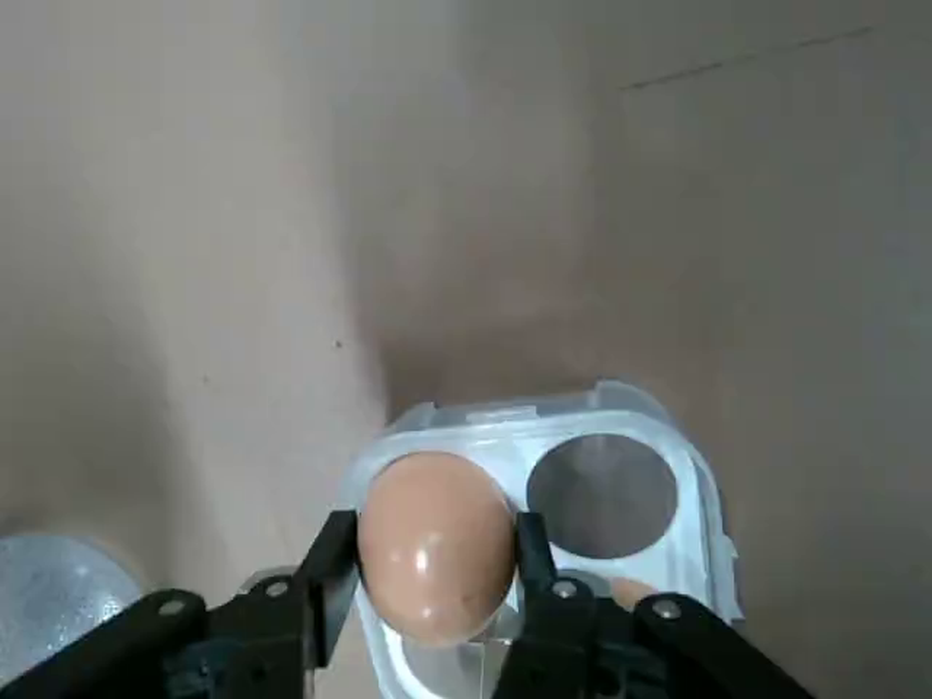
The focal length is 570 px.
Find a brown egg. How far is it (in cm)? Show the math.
Pixel: (434, 546)
Opposite edges: (436, 452), (436, 645)
Apparent size = 645 - 452 = 193 px
Physical size: about 4.6 cm
Distance from the camera = focal length * physical size / apparent size = 570 * 4.6 / 193 = 13.6 cm
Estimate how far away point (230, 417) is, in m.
0.198
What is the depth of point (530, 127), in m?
0.159
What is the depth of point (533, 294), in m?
0.171
